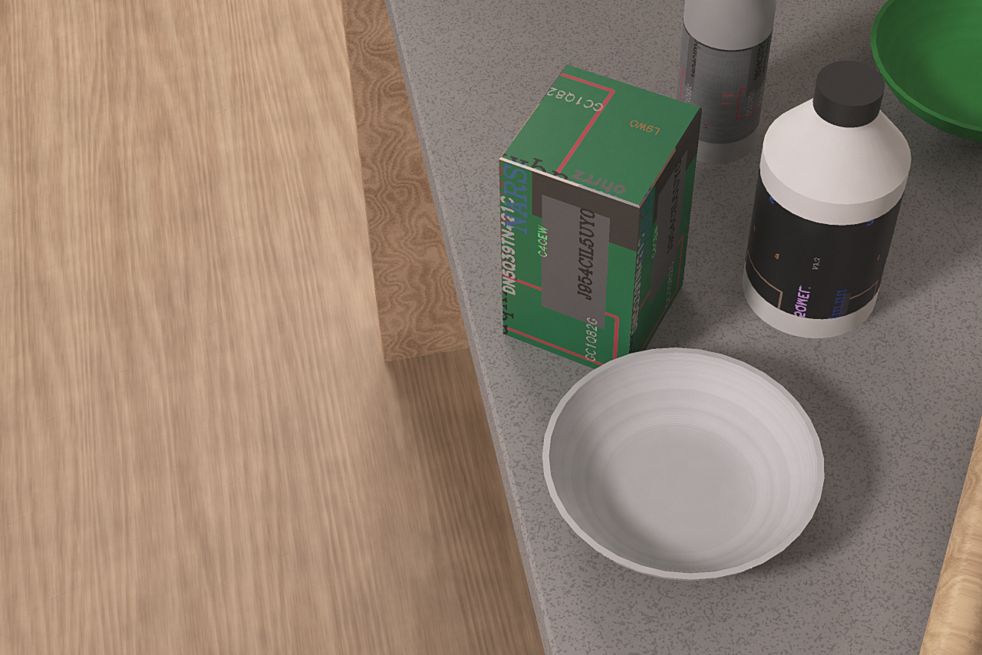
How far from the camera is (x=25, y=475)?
1.623m

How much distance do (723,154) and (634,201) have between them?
0.649ft

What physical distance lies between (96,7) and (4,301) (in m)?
0.504

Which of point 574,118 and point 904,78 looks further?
point 904,78

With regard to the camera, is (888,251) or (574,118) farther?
(888,251)

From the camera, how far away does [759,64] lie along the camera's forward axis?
0.829m

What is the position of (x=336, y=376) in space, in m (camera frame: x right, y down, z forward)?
(-0.164, 0.052, 1.695)

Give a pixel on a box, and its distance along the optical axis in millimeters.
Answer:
(595, 216), 704 millimeters

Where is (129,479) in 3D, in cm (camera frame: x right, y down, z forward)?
(-36.5, 15.4, 161.7)

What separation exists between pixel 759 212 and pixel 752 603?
0.187 meters

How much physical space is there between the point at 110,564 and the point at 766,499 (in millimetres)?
974

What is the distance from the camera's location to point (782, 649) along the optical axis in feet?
2.258

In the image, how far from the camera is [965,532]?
69.6cm

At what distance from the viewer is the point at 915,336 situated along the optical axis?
0.796m

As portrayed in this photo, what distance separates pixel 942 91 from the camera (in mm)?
903

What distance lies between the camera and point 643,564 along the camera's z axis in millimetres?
699

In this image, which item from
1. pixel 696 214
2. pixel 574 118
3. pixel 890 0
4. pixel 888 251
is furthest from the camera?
pixel 890 0

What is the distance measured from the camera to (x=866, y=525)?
0.727m
